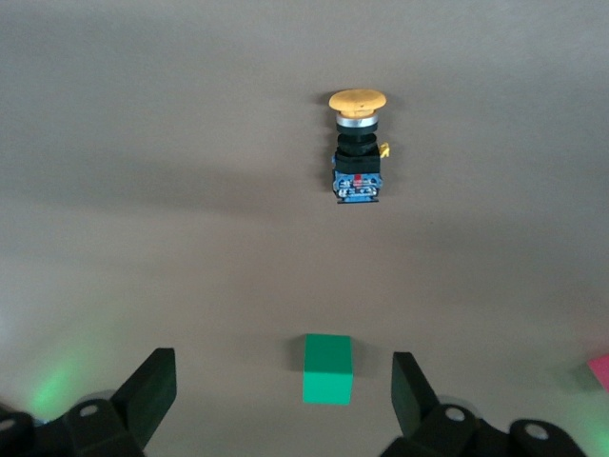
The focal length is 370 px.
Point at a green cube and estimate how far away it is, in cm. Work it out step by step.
Position in the image: (326, 368)
Opposite edges: (326, 404), (330, 335)
Size in the image = sqrt((330 - 326)**2 + (404 - 335)**2) = 69 px
True size ~ 6.9 cm
Distance = focal length * true size / size in the image = 370 * 6.9 / 69 = 37.0 cm
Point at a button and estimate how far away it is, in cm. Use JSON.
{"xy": [357, 145], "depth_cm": 26.0}
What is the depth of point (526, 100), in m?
0.266
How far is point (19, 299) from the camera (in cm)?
39.2
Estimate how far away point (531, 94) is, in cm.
26.4
